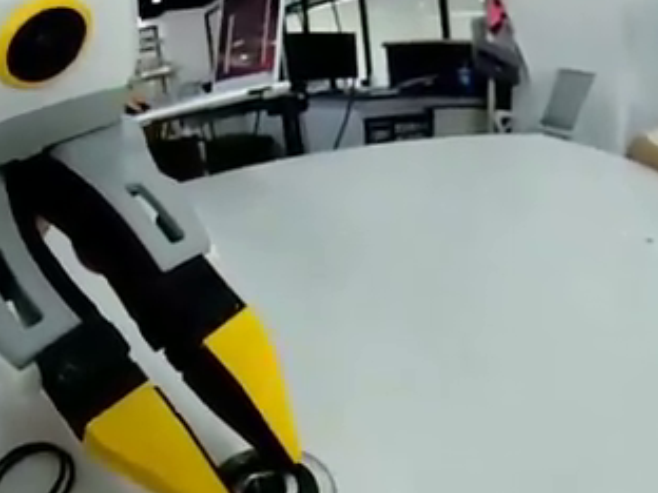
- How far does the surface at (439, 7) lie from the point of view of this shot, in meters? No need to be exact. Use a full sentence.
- The camera sees the surface at (439, 7) at a depth of 3.10 m.
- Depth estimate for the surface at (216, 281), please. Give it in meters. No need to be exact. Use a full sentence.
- The surface at (216, 281) is at a depth of 0.13 m.
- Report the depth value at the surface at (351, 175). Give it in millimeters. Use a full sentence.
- From the lens, the surface at (351, 175) is about 544 mm away.
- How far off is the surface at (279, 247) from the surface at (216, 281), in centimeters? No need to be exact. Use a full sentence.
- Going straight from the surface at (216, 281) to the surface at (279, 247) covers 21 cm.
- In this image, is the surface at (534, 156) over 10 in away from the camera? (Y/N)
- Y
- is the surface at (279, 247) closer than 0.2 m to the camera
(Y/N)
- N
